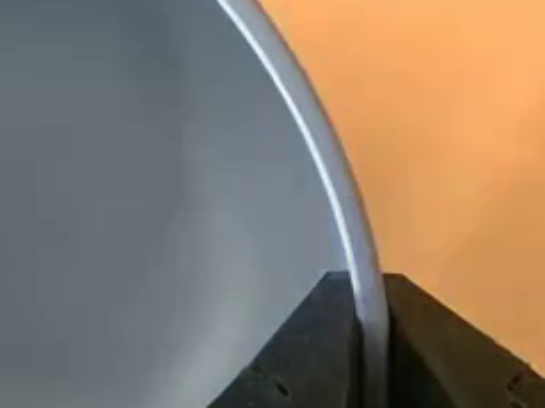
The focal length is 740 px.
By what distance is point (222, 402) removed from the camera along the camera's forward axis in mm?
68

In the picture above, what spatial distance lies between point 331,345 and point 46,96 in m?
0.070

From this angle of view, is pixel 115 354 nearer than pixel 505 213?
Yes

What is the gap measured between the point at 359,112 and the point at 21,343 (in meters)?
0.096

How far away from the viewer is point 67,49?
0.118 m

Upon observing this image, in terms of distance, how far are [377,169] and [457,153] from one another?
0.021m

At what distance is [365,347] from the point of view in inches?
3.44

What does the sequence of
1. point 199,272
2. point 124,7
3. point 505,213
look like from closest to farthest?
point 124,7, point 199,272, point 505,213

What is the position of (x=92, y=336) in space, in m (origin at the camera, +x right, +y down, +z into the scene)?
(-0.033, 0.024, 0.139)

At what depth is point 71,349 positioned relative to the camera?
0.140m

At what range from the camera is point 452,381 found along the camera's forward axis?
0.234 feet

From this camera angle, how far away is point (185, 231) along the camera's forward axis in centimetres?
12.9

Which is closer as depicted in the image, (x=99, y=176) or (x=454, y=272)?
(x=99, y=176)

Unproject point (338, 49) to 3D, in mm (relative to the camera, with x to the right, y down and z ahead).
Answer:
(17, -39, 184)

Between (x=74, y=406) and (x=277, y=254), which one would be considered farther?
(x=74, y=406)

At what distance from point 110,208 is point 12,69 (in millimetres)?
29

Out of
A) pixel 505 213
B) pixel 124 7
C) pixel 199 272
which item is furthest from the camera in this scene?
pixel 505 213

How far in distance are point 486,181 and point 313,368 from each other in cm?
12.4

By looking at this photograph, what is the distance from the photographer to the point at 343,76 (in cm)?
18.5

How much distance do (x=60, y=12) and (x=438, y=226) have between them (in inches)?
4.43

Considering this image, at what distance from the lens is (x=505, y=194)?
185mm

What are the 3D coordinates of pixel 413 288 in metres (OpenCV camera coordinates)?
(0.019, 0.011, 0.099)

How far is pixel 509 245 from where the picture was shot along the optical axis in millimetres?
188
